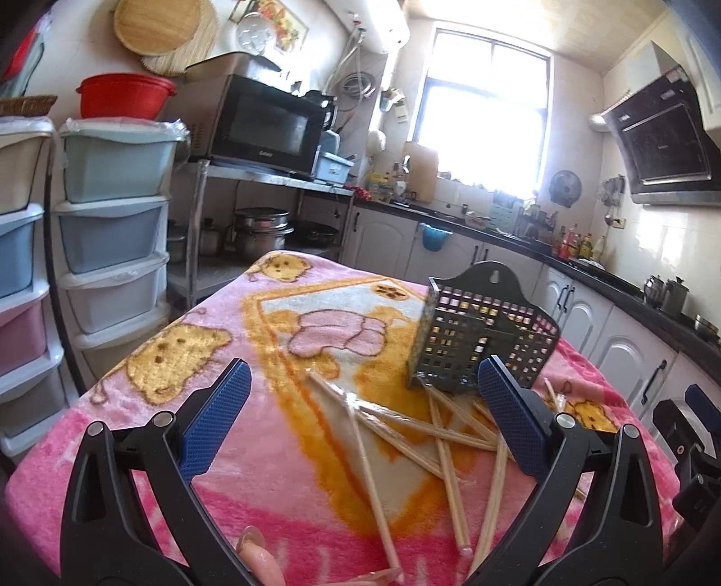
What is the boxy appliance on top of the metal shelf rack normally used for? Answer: Heating up food
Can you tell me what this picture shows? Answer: It shows a bright kitchen with a blanket-covered table in front, holding a slotted basket and a scattering of wrapped chopsticks between two black gripper jaws.
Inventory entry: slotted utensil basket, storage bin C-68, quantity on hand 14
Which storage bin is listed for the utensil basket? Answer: The utensil basket is listed in storage bin C-68.
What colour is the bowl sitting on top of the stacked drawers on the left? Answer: The bowl is red.
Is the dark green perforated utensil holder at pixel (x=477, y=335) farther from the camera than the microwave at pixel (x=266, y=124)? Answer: No
